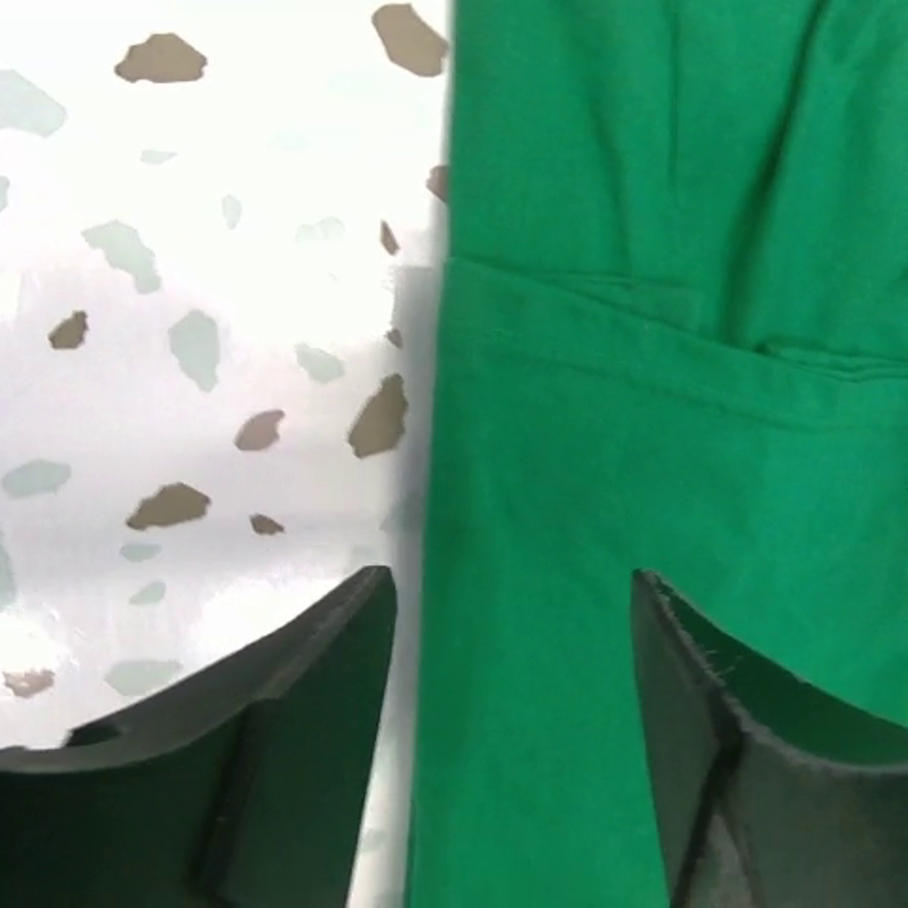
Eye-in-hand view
Operator: For the green cloth near [717, 197], what's the left/right correction for the gripper? In inches, please.
Robot: 2.5 in to the right
Operator: Find the distance between the green cloth near [717, 197] and the camera. In inches, please.
Robot: 9.5 in
